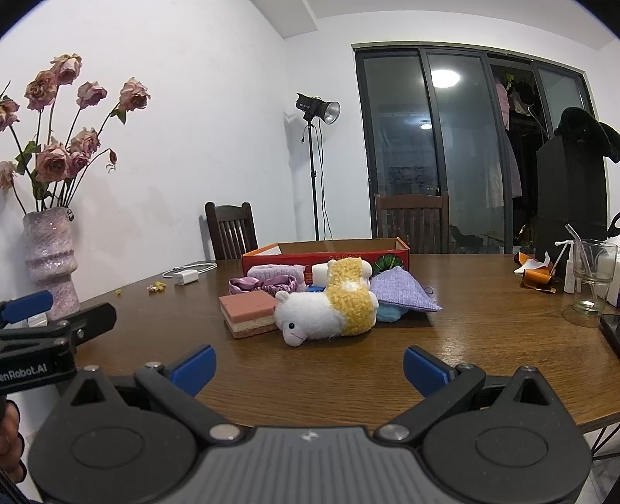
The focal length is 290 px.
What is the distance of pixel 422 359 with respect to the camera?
0.354 ft

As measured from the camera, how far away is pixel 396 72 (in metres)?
1.853

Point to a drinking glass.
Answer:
(591, 275)

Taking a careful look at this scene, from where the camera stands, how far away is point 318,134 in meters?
2.014

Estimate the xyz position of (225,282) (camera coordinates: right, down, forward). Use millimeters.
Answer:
(-206, 4, 673)

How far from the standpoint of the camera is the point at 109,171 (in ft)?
2.115

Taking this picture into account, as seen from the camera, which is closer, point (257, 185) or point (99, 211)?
point (99, 211)

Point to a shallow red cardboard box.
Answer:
[271, 253]

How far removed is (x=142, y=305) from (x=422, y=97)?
2.392 meters

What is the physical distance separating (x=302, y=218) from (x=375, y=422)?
2146 millimetres

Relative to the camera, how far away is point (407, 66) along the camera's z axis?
71.21 inches

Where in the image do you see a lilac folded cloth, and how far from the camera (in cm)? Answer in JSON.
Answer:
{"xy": [277, 271], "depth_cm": 49.1}

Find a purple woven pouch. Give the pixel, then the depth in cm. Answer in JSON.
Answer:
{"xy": [403, 297], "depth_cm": 35.3}

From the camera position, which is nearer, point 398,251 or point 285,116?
point 398,251

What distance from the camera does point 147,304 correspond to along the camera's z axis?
529 millimetres

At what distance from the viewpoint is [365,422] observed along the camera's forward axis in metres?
0.184

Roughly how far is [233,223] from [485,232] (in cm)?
193.7

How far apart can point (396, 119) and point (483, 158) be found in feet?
2.522

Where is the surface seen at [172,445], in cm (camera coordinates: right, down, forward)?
(-2.8, 3.4, 4.7)

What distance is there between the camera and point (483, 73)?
1624 millimetres

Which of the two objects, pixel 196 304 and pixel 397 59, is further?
pixel 397 59

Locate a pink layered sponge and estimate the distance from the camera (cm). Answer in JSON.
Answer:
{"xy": [248, 312], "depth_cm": 34.8}
